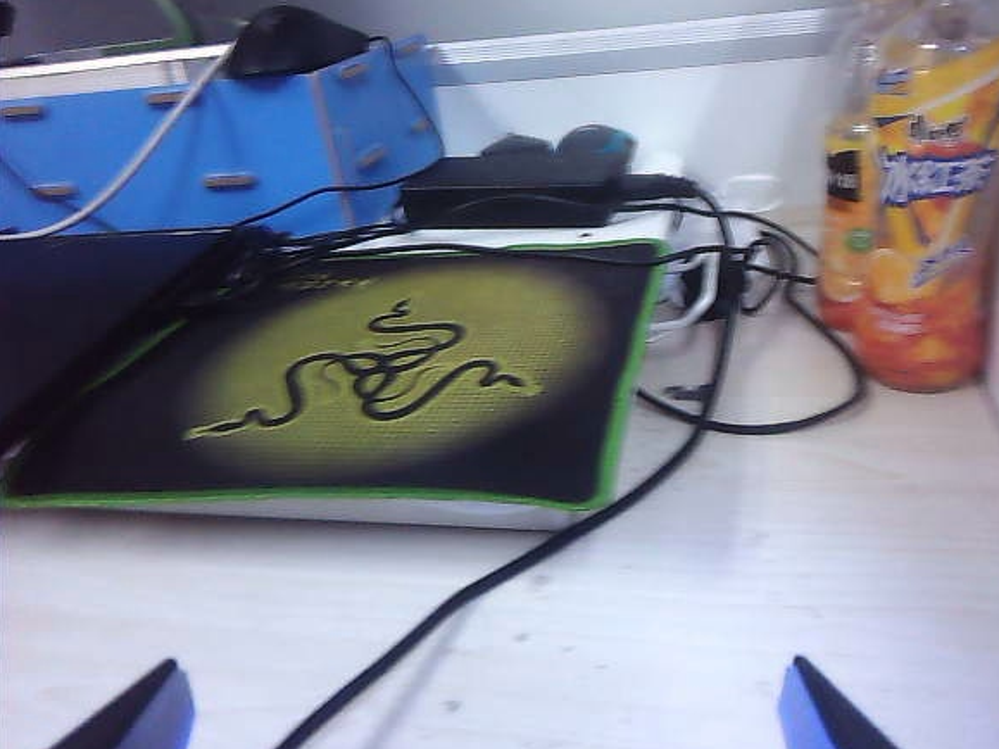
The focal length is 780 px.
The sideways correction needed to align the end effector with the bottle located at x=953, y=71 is 17.7 centimetres right.
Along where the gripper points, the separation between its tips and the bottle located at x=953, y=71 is 30.3 centimetres.
